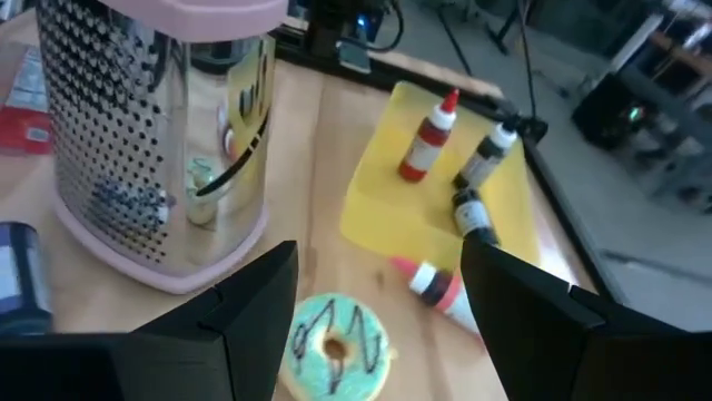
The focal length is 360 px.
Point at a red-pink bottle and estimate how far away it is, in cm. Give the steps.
Location: (436, 126)
Endpoints: (408, 181), (455, 89)
Apparent size = sqrt((455 - 408)^2 + (181 - 89)^2) = 103 px
Physical size: about 12.2 cm
Distance from the camera = focal length * physical size / apparent size = 360 * 12.2 / 103 = 42.6 cm
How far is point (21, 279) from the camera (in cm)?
21.4
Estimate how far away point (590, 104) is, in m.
3.20
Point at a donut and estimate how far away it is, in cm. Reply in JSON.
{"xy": [335, 368], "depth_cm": 23.8}
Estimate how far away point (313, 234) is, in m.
0.35
